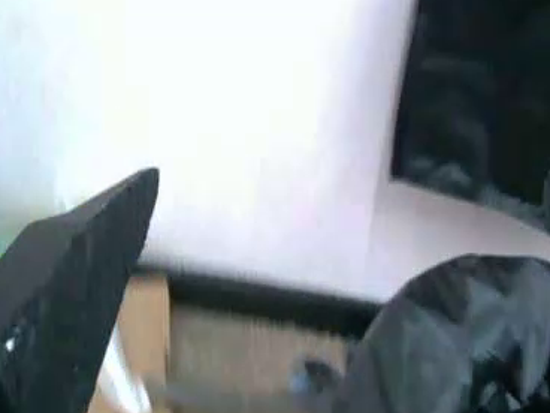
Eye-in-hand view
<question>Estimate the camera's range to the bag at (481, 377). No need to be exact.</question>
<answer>261 mm</answer>
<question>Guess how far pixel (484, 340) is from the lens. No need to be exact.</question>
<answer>266 mm</answer>
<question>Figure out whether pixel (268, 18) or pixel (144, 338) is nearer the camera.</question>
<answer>pixel (268, 18)</answer>
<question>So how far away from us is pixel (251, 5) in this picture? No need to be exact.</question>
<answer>410 mm</answer>
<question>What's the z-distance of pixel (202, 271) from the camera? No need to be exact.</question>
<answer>565 mm</answer>
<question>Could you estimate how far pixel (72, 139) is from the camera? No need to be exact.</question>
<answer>493 mm</answer>
